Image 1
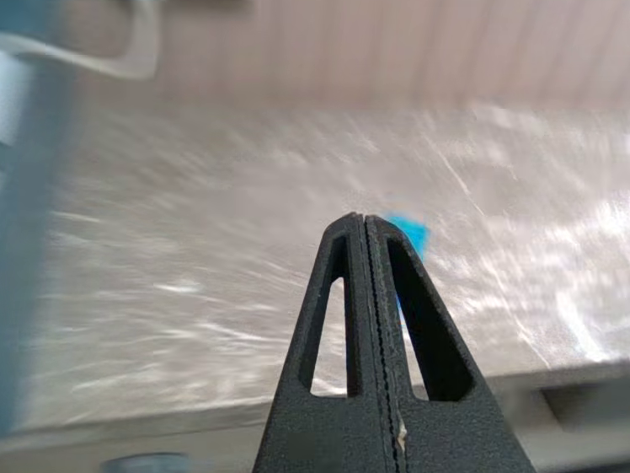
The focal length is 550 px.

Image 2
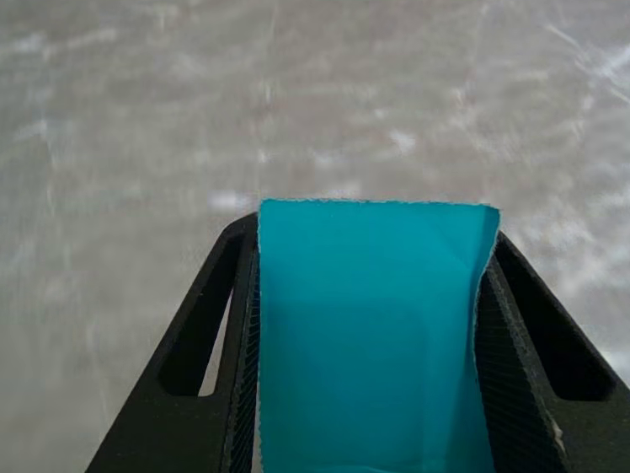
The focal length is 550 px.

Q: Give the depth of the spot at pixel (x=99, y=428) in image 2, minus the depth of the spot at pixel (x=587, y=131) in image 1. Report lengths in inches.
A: -29.4
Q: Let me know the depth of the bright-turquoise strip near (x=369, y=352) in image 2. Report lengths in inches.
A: 4.2
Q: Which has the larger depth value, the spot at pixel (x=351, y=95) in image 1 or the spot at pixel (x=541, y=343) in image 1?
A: spot at pixel (x=351, y=95) in image 1
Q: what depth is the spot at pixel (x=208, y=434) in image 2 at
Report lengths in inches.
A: 3.0
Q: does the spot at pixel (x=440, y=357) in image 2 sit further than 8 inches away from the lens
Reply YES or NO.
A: NO
